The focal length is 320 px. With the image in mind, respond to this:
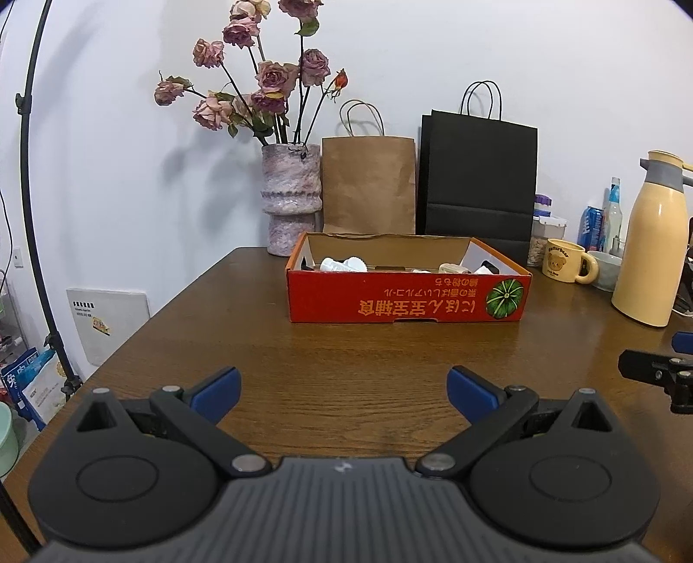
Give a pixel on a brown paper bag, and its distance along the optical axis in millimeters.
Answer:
(368, 182), 668 millimeters

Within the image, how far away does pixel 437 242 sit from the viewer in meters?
0.598

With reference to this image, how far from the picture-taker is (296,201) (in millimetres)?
631

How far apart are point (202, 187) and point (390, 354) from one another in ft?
2.189

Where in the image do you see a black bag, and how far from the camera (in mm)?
(476,173), 602 mm

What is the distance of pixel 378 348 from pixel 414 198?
1.412 feet

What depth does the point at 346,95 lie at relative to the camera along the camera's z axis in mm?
652

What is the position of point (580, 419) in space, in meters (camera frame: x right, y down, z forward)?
(0.076, 0.042, 0.077)

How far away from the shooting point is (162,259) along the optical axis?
823 mm

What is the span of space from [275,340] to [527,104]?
798 mm

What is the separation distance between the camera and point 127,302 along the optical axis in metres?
0.869

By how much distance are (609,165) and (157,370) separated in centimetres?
111.9

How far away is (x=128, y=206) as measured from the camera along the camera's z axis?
0.765m

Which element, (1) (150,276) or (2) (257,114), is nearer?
(2) (257,114)

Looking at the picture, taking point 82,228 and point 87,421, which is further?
point 82,228

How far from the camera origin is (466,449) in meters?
0.064

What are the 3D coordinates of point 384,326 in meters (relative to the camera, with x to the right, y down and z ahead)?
(0.050, 0.046, 0.404)

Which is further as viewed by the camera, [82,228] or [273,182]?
[82,228]

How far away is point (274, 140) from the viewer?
0.633m

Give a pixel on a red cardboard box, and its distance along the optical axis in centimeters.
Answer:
(407,298), 39.5 centimeters
